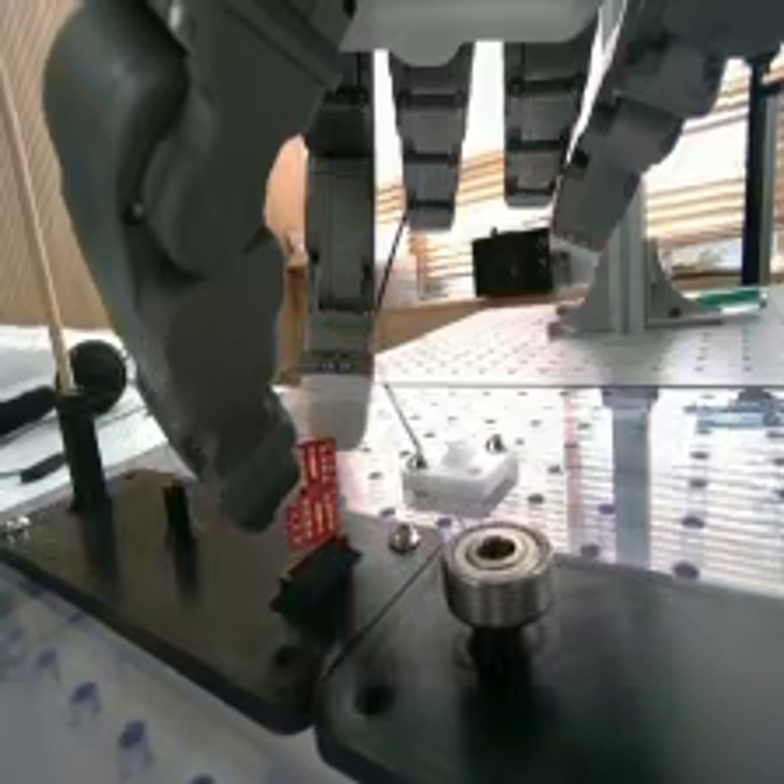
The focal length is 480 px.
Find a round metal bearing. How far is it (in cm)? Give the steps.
Location: (495, 575)
Endpoints: (446, 575), (551, 575)
Size in the image = 551 − 446 = 105 px
Physical size ≈ 2.1 cm
Depth = focal length × physical size ÷ size in the image = 480 × 2.1 ÷ 105 = 9.6 cm
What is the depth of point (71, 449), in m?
0.21
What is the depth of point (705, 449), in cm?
19.2
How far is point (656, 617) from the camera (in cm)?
10.4
